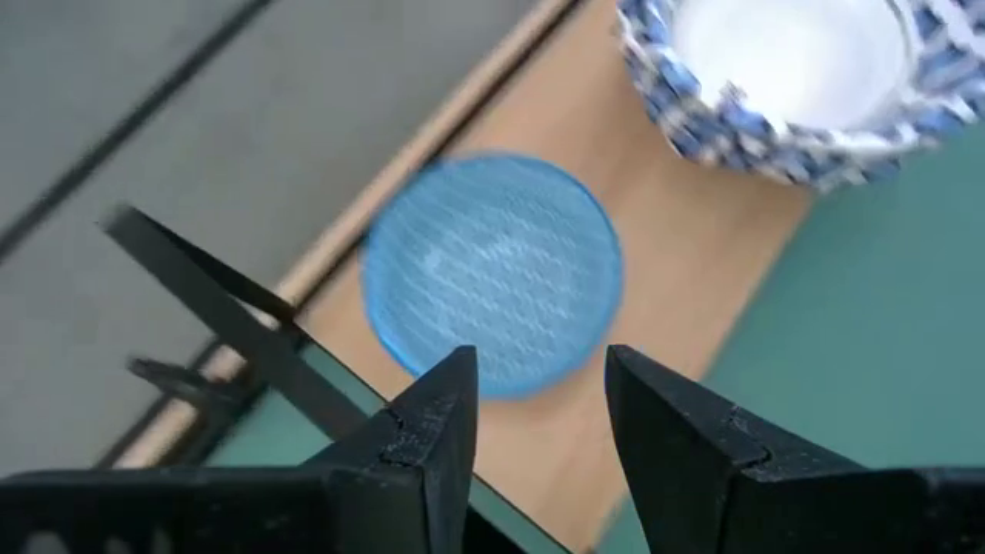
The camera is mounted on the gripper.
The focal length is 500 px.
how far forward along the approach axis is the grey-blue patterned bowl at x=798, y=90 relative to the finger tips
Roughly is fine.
8 in
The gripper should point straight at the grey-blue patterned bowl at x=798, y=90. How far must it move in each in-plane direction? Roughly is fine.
6 in to the right, 2 in up
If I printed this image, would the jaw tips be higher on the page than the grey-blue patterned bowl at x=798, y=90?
no
